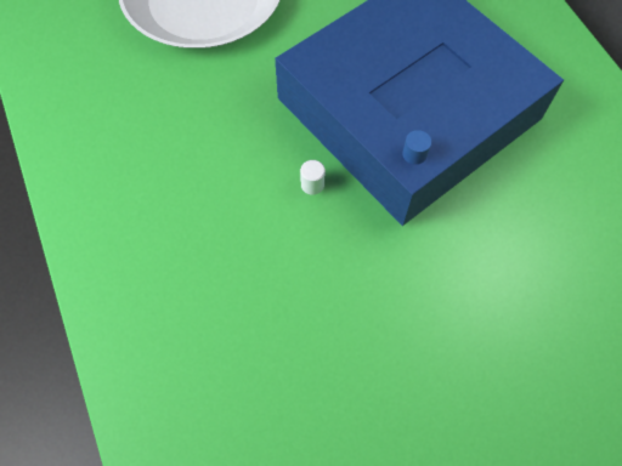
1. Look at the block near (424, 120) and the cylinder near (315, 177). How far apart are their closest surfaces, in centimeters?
roughly 2.8 cm
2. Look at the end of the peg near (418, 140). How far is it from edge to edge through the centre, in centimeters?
roughly 2.3 cm
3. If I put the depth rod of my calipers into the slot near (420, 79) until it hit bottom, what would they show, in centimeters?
roughly 0.4 cm
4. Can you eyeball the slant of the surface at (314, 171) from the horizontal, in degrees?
roughly 1°
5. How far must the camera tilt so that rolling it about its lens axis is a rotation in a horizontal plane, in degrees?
roughly 25°
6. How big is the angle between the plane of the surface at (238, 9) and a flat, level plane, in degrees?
roughly 0°
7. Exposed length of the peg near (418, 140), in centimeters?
roughly 2.2 cm
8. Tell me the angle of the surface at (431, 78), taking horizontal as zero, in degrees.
roughly 0°
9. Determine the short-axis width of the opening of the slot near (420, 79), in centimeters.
roughly 4.1 cm
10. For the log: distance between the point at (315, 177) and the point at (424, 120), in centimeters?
roughly 11.8 cm
